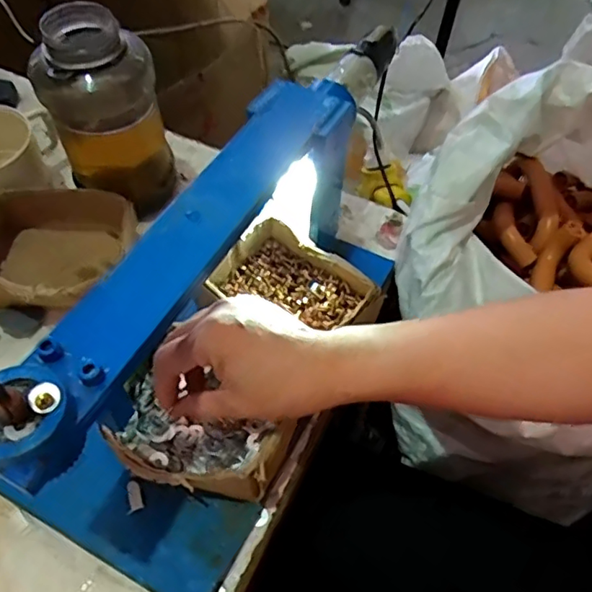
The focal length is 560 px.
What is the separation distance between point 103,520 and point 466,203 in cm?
40.9

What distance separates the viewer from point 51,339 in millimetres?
302

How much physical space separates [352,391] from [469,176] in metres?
0.284

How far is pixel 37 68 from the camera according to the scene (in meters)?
0.477

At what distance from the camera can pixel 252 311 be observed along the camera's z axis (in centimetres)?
39.3

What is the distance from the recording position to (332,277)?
0.502m

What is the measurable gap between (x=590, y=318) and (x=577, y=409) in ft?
0.193

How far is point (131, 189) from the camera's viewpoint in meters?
0.581

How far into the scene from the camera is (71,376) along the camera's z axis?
11.69 inches

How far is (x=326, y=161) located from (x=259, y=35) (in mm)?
749

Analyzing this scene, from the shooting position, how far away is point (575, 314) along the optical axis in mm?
345

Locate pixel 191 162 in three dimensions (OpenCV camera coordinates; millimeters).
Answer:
(-123, -157, 658)

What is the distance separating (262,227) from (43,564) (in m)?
0.317

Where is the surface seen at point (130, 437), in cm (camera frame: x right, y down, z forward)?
(-12.3, 10.5, 41.9)

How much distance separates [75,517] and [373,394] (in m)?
0.232

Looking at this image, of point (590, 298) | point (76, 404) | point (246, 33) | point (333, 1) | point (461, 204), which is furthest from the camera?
point (333, 1)

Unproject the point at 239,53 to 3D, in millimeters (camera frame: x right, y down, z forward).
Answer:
(-113, -482, 1112)

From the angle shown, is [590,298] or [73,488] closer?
[590,298]

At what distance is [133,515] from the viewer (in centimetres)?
41.1

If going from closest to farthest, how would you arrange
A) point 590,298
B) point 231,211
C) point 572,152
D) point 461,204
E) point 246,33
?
point 590,298 < point 231,211 < point 461,204 < point 572,152 < point 246,33

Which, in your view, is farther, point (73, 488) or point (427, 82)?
point (427, 82)

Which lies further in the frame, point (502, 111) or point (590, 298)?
point (502, 111)

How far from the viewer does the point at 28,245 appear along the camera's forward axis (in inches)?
21.96
